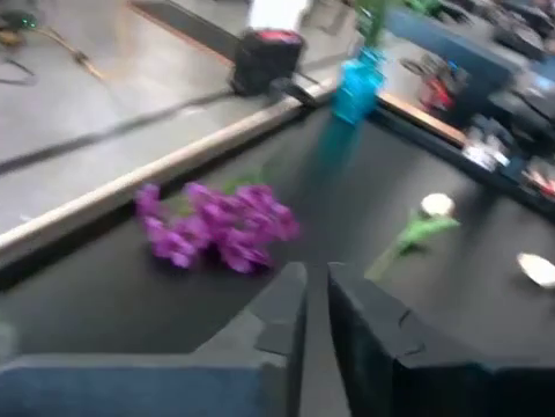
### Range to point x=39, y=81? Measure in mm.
approx. 2013 mm

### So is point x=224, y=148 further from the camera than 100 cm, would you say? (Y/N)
N

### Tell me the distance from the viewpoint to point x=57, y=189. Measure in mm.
approx. 1499 mm

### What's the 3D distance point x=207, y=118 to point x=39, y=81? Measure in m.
approx. 0.896 m

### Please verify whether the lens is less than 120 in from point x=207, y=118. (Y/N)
Y

